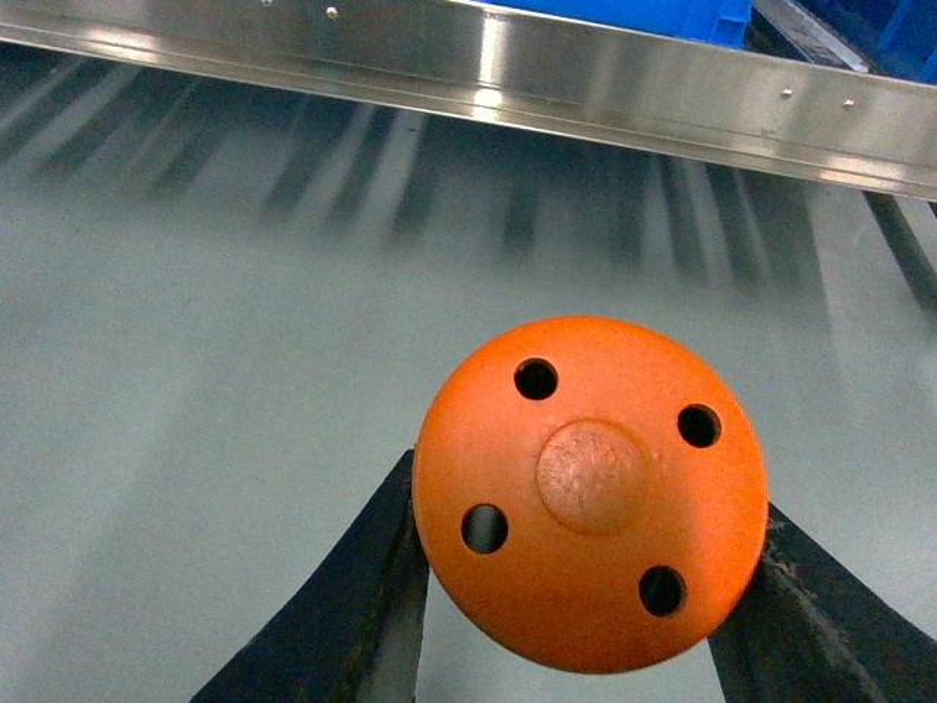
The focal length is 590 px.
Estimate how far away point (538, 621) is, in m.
0.07
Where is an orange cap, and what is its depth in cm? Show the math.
Location: (589, 494)
Opposite edges: (413, 495), (766, 495)
Span in the image = 766 - 413 = 353 px
Real span: about 4.4 cm
Depth = focal length * real span / span in the image = 590 * 4.4 / 353 = 7.4 cm
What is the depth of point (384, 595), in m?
0.07
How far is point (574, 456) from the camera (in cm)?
7.1
